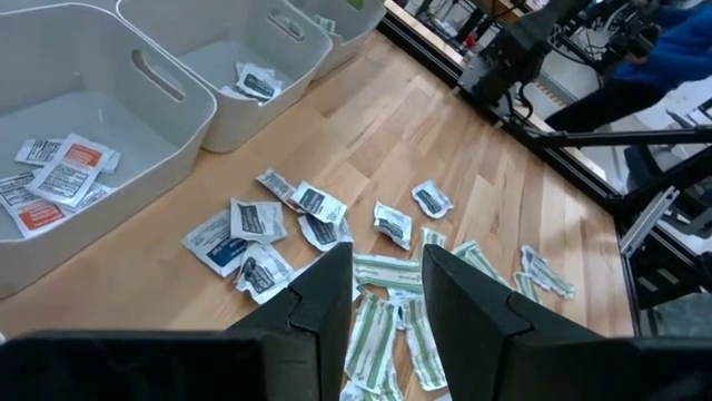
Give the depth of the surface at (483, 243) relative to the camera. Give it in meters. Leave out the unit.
0.477
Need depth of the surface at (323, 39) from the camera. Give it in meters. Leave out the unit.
0.428
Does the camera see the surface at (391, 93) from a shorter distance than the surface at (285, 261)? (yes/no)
No
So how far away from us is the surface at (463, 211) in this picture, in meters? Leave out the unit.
0.498
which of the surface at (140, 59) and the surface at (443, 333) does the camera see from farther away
surface at (140, 59)
